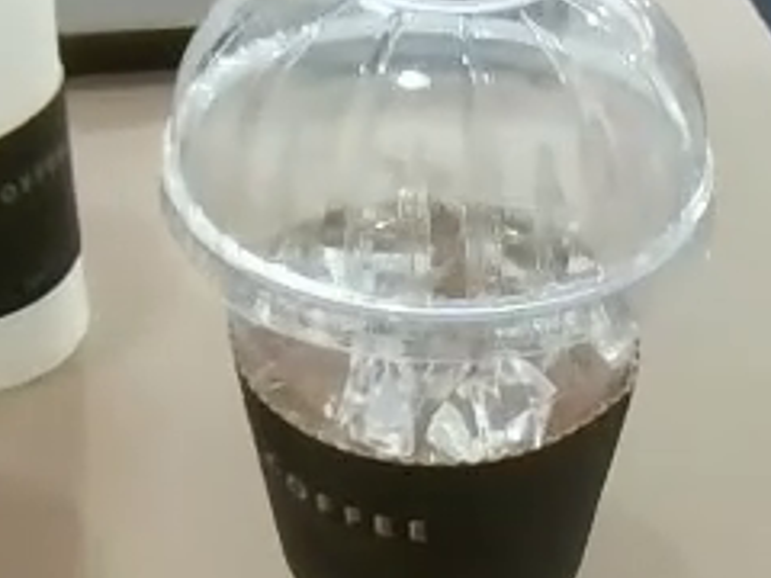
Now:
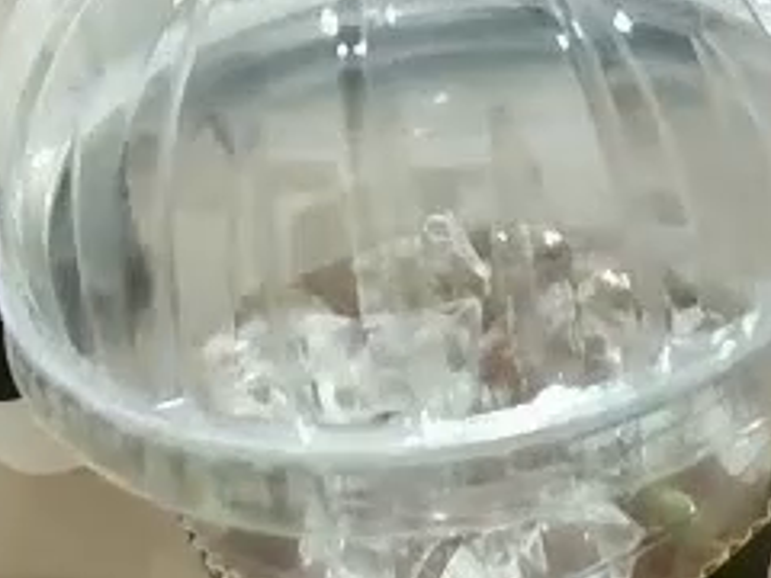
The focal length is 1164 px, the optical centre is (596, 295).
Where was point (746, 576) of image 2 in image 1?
[608, 427]
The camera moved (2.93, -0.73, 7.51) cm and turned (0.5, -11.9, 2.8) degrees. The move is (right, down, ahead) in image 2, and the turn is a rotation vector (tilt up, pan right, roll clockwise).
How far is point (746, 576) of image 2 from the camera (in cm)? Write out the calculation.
Match in image 1: (608, 427)
Lens distortion: small
Corrected for the turn = (608, 427) rotated by (-0.5, 11.9, -2.8) degrees = (861, 434)
Disparity in y = 434 - 576 = -142 px
Pixels from centre = 434 - 295 = 139 px
Depth = (focal length × move down - pixels from centre × move ahead) / disparity = (1164 × (-0.73) - 139 × 7.51) / (-142) = (-849.72 - 1043.89) / (-142) = -1893.61 / (-142) = 13.3 cm
